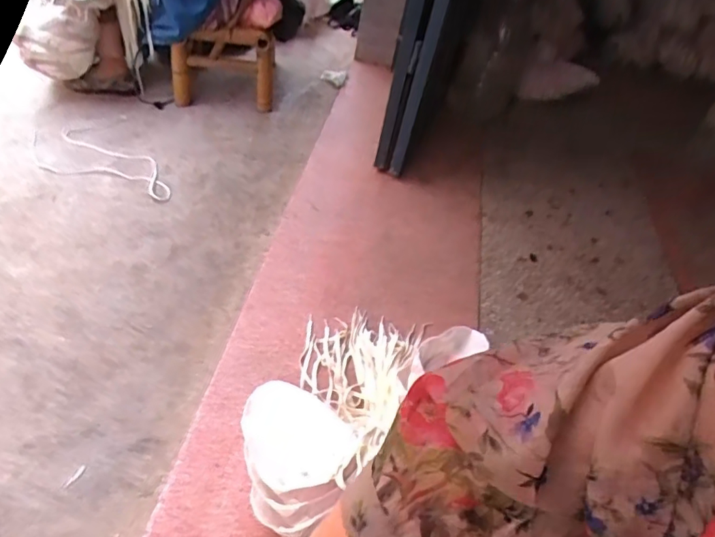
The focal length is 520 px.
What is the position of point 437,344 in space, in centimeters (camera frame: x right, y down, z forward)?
(16.4, 15.5, 105.6)

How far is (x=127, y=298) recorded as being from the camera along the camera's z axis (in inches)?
43.91

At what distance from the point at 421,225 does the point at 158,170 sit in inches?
28.84

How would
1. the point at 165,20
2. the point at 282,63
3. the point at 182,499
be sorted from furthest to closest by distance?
the point at 282,63 → the point at 165,20 → the point at 182,499

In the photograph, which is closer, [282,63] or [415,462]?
[415,462]

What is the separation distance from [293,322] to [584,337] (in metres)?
0.844

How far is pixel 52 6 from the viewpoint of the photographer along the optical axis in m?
1.369

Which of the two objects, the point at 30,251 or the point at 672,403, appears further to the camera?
the point at 30,251

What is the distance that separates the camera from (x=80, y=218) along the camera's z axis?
124.0cm

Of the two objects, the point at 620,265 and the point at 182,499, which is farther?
the point at 620,265

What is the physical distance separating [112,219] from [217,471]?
699 mm

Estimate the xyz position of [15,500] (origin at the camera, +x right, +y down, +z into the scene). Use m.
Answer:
(-0.532, 0.360, 0.802)

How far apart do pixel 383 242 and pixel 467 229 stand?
248mm

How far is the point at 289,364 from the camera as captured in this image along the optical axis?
3.366 feet

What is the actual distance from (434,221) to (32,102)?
1.235m

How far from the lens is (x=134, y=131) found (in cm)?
149.1

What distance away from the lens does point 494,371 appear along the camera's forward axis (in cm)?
29.7

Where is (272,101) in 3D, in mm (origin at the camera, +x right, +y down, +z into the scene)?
(-278, -549, 1696)

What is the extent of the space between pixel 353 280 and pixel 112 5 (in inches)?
40.91

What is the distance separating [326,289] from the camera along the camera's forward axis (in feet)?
3.847

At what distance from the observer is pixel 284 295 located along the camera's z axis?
1144mm

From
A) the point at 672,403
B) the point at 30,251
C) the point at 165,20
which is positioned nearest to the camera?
the point at 672,403

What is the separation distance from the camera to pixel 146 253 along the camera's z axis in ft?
3.874
